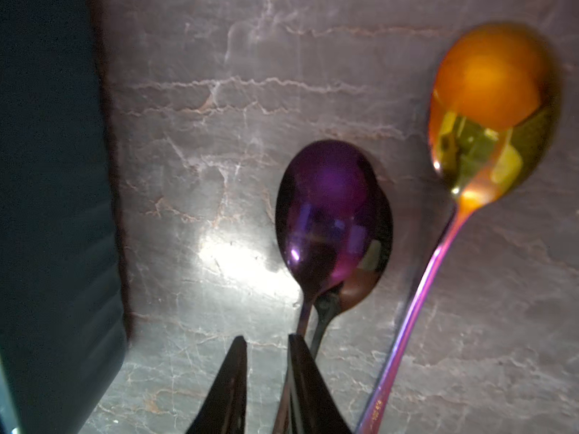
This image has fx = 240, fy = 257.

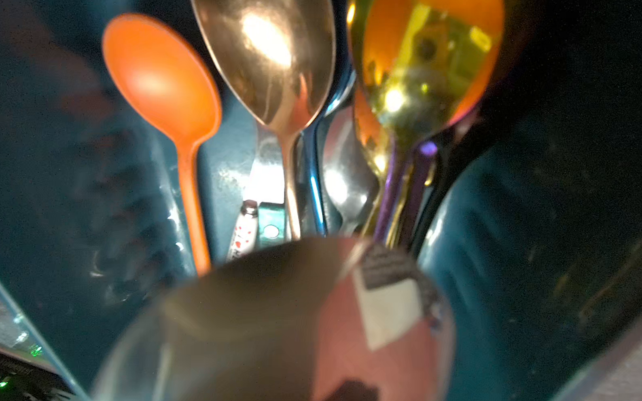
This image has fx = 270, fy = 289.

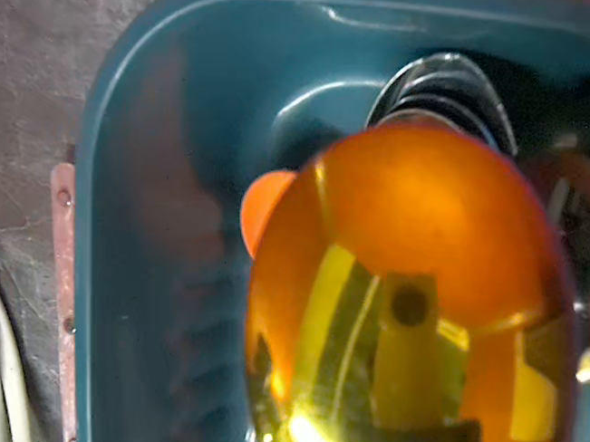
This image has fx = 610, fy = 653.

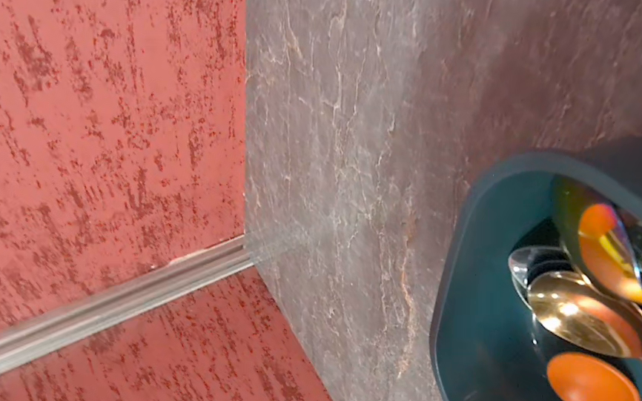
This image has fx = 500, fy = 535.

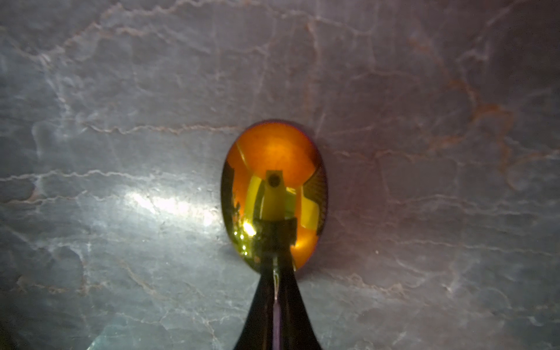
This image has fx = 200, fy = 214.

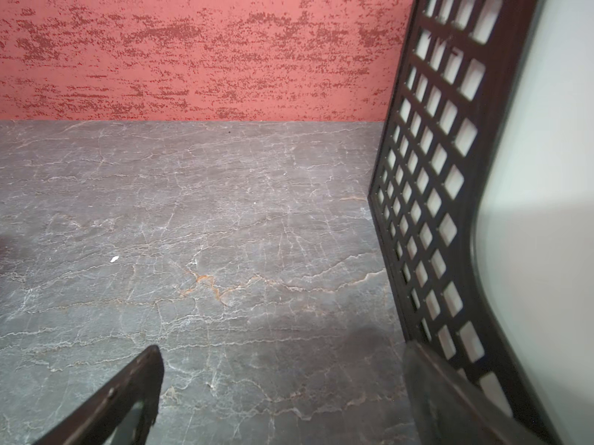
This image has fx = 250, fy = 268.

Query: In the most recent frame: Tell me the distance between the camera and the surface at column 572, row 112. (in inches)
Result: 3.4 inches.
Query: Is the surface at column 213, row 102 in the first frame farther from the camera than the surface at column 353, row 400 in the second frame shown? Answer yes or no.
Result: Yes.
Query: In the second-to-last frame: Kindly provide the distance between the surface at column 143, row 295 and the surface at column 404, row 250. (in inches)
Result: 5.2 inches.
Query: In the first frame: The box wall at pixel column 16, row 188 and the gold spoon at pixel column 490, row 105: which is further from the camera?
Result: The gold spoon.
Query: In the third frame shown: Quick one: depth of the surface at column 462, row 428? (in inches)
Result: 2.8 inches.
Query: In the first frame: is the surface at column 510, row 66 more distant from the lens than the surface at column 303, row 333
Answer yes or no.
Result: No.
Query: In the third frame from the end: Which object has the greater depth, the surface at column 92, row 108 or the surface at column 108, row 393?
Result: The surface at column 108, row 393.
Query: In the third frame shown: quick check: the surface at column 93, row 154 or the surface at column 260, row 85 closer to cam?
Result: The surface at column 93, row 154.
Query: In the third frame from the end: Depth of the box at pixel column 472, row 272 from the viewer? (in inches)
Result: 8.4 inches.
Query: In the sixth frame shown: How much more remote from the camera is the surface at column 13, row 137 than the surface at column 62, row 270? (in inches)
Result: 6.6 inches.
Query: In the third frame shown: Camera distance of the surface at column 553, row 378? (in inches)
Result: 2.9 inches.
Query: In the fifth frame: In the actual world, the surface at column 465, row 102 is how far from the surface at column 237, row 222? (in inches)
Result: 3.6 inches.
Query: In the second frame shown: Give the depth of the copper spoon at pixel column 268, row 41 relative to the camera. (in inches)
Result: 2.8 inches.
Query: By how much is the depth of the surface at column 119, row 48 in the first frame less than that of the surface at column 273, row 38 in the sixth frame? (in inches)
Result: 10.0 inches.
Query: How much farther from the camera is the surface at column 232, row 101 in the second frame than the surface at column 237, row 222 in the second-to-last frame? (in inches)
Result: 1.3 inches.
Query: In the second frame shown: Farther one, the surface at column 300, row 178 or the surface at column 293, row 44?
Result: The surface at column 300, row 178.
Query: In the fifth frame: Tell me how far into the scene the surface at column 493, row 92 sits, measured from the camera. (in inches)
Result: 2.7 inches.
